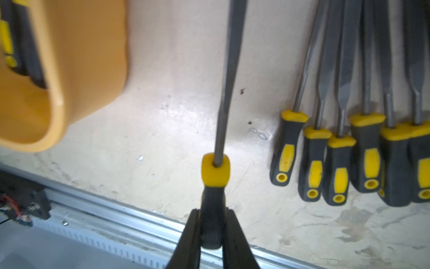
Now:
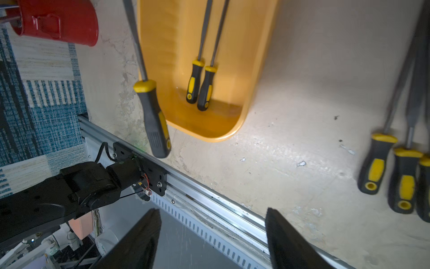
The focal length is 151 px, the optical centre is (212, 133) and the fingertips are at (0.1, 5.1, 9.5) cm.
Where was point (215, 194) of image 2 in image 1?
[119, 205]
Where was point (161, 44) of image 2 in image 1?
out of view
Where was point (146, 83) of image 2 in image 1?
out of view
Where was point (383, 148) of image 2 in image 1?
[294, 129]
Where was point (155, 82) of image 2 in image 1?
out of view
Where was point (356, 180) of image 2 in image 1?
[268, 170]
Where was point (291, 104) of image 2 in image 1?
[185, 73]
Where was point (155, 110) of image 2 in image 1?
out of view
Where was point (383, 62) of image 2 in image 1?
[288, 3]
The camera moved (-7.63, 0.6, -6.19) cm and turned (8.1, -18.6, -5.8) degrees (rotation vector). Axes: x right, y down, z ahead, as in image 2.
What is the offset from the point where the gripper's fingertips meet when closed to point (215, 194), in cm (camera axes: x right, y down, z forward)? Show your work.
Match in image 1: (119, 205)
Lens distortion: small
Without the rotation = (119, 205) rotated by (-8.1, 18.6, 5.8) degrees = (166, 214)
Parallax in x = 166 - 215 = -49 px
Pixels from centre = 166 - 212 = -46 px
Depth = (focal length * move right - pixels from centre * move ahead) / parallax = (151 * (-7.63) - (-46) * (-6.19)) / (-49) = (-1152.13 - 284.74) / (-49) = -1436.87 / (-49) = 29.3 cm
Right of the camera: about 0.6 cm
Down from the camera: about 11.0 cm
Offset = (right, down, depth) - fingertips = (0.6, 11.0, 29.3) - (0.1, 5.1, 9.5) = (0.5, 5.9, 19.8) cm
Would closing now pinch that exact spot? no
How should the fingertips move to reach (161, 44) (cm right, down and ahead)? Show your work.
Match in image 1: out of view, so can't triangulate
Depth by eye: about 22.9 cm
Right of the camera: about -7.8 cm
Down from the camera: about -12.6 cm
Offset = (right, down, depth) - fingertips = (-7.8, -12.6, 22.9) - (0.1, 5.1, 9.5) = (-7.9, -17.7, 13.4) cm
Would closing now pinch that exact spot? no
